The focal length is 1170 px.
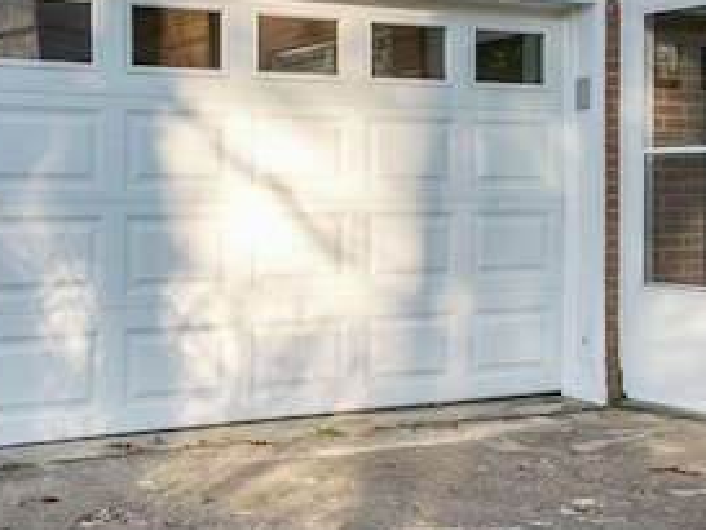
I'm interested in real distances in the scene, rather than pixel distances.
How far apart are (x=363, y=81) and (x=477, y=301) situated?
55.7 inches

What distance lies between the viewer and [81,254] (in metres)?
5.41

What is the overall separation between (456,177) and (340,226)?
0.78 meters

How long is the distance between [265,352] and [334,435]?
1.80 feet

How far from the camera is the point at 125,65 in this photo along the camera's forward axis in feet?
18.0

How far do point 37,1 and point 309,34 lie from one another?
4.91ft

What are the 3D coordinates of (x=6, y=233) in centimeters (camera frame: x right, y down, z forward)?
(-158, -14, 519)

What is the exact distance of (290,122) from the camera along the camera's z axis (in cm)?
601

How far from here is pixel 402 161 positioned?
637cm

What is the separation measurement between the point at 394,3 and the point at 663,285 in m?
2.12

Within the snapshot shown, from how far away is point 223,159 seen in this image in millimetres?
5801

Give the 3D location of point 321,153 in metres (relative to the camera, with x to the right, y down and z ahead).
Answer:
(-0.17, -0.58, 6.12)

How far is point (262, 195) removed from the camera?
5.93 meters

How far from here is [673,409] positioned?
670 cm

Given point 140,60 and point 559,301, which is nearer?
point 140,60

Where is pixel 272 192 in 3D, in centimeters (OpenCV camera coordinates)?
(-41, -37, 597)

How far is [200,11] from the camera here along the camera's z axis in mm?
5713

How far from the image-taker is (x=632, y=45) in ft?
22.3

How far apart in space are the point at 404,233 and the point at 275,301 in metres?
0.85

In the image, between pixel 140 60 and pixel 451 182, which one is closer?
pixel 140 60

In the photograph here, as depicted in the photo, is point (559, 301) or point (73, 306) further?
point (559, 301)
